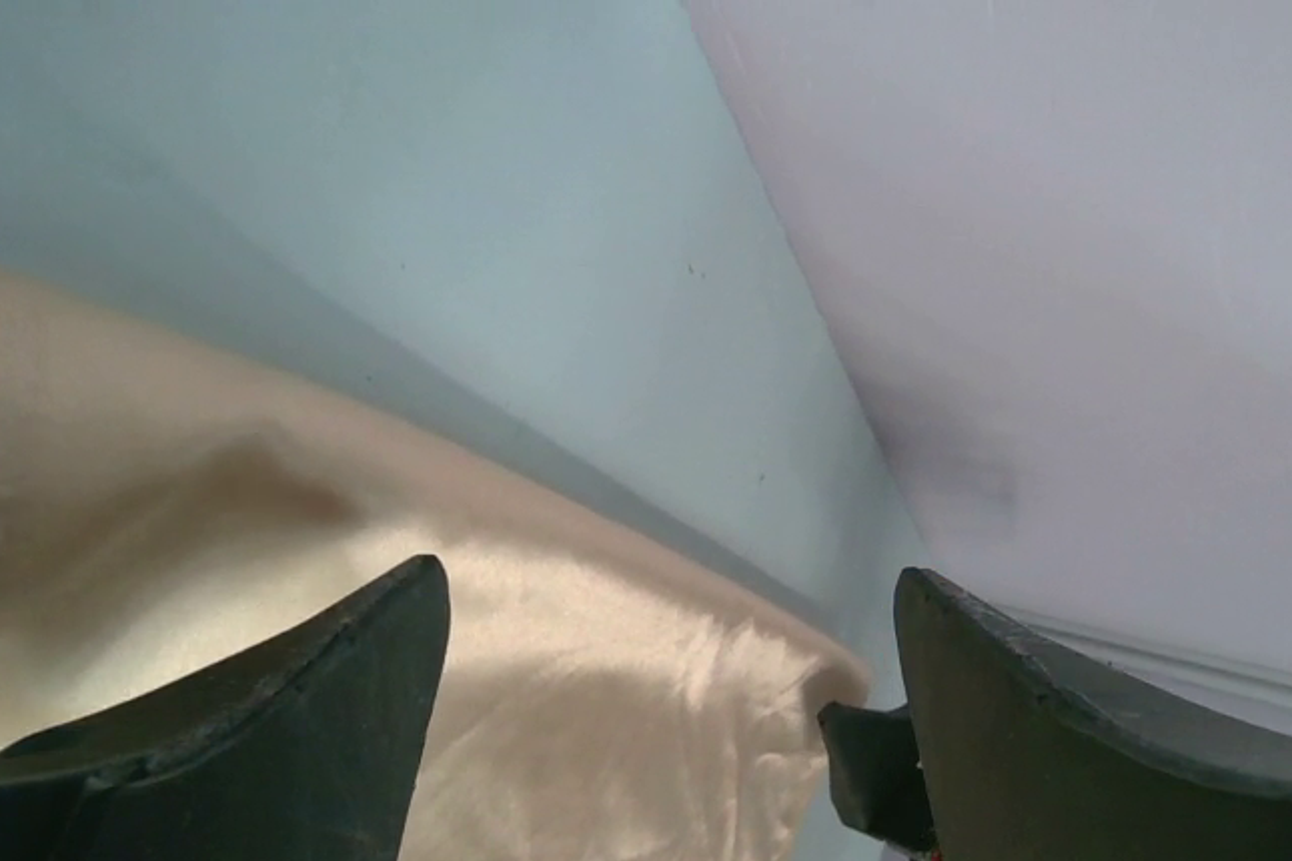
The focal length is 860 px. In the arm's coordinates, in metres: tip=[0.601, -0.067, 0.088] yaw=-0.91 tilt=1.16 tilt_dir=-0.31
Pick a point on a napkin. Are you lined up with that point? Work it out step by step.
Napkin: pixel (587, 741)
Going straight down, the gripper lands at: (393, 523)
Offset right in the picture ≈ 0.074 m
Offset up in the picture ≈ -0.103 m
Picture right, in the arm's axes = (cos(yaw), sin(yaw)) = (cos(-0.91), sin(-0.91)) = (0.614, -0.790)
Picture up, in the arm's axes = (-sin(yaw), cos(yaw)) = (0.790, 0.614)
Move = offset right × picture right + offset up × picture up = 0.074 × (0.614, -0.790) + (-0.103) × (0.790, 0.614) = (-0.036, -0.122) m
New position = tip + move = (0.601, -0.067) + (-0.036, -0.122) = (0.565, -0.189) m
Length of the move = √((-0.036)² + (-0.122)²) = 0.127 m
Lined up (within 0.02 m)? 0.127 ≥ 0.02, so no
